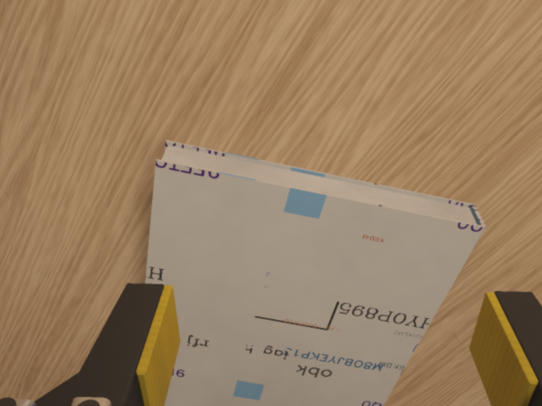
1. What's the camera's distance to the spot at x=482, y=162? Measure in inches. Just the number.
9.2
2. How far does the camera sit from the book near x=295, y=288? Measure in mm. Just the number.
261
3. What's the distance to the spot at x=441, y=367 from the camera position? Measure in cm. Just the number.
32.1
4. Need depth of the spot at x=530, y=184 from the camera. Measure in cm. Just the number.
23.9
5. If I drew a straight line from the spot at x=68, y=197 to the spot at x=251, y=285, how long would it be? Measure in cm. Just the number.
10.5
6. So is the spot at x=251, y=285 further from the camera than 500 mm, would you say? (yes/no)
No
